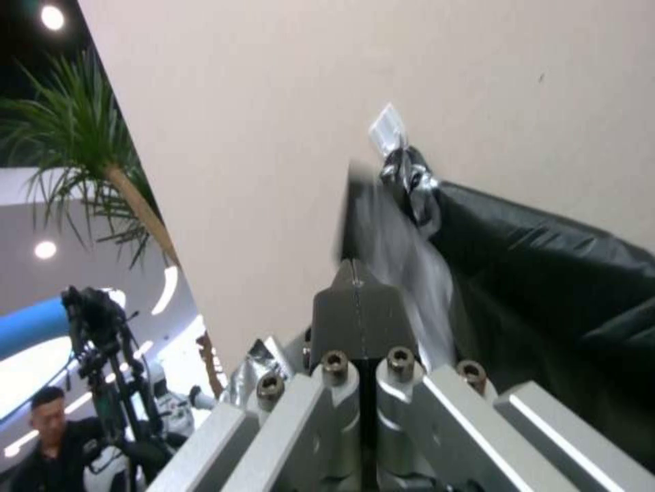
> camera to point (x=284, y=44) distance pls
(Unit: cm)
55.9 cm.
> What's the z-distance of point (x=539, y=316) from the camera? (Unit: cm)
34.9 cm.
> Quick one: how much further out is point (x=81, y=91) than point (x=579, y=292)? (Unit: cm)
89.6 cm.
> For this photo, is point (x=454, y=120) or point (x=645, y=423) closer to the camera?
Point (x=645, y=423).
